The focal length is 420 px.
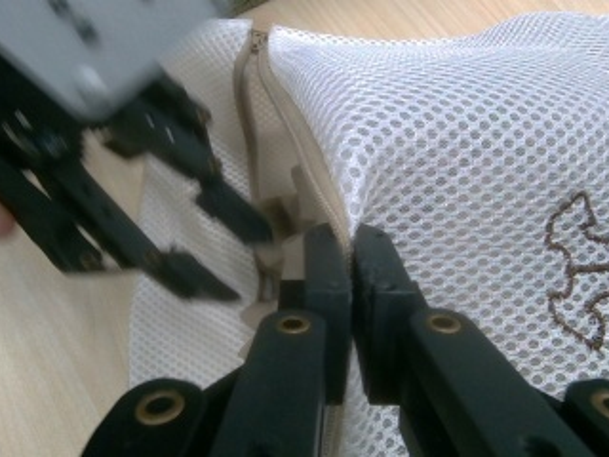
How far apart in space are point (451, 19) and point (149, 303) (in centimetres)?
29.9

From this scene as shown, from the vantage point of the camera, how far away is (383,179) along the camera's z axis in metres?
0.118

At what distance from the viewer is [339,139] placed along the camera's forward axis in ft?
0.377

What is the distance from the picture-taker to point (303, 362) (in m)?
0.061

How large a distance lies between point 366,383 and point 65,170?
129 millimetres

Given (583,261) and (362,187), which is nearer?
(362,187)

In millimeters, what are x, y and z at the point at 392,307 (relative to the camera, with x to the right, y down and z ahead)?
(16, 15, 76)

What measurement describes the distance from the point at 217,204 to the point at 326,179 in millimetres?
73

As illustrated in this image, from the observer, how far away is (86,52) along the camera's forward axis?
0.093m

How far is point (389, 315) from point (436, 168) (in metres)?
0.062

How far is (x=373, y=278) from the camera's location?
0.081 m

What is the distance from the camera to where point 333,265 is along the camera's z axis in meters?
0.088

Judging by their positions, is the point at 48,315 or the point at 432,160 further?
the point at 48,315

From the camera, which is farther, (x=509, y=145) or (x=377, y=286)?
(x=509, y=145)

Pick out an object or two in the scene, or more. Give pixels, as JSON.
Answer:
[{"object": "zipper", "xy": [242, 92]}]

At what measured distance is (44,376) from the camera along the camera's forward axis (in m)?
0.225

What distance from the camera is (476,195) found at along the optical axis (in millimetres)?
129

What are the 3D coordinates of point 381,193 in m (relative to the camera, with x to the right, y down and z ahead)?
(0.022, -0.010, 0.120)
